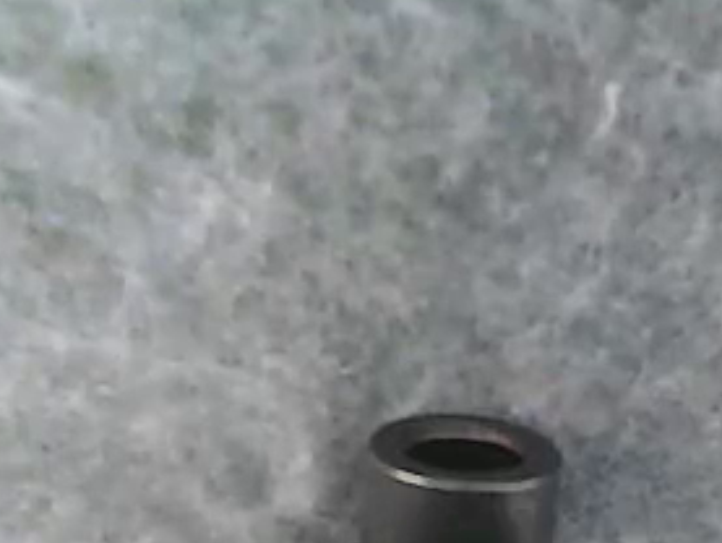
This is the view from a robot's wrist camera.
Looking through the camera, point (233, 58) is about 11.6 centimetres away.
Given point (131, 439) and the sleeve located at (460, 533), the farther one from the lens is point (131, 439).
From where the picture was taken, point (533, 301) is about 11.7 centimetres away.
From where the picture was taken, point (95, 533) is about 12.9 centimetres away.
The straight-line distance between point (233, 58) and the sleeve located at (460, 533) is 4.9 centimetres.
